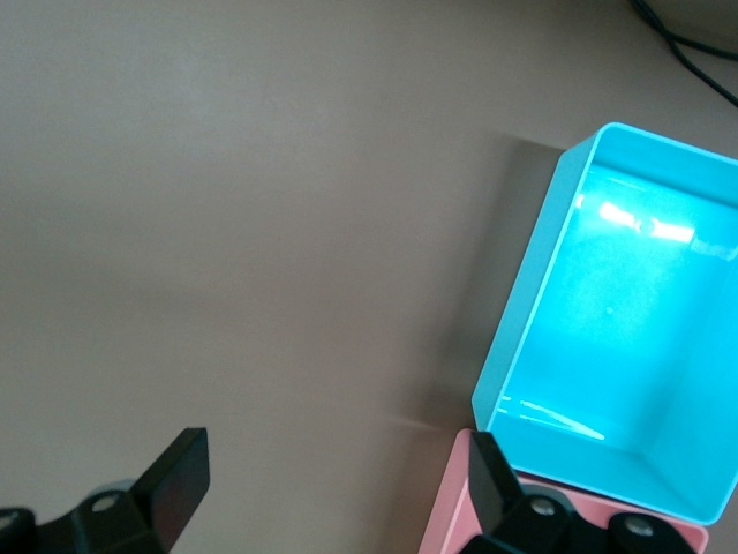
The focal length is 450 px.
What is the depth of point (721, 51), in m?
0.45
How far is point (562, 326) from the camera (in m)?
0.50
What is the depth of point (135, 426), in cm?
52.7
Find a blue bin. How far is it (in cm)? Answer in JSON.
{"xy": [605, 395], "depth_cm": 51.0}
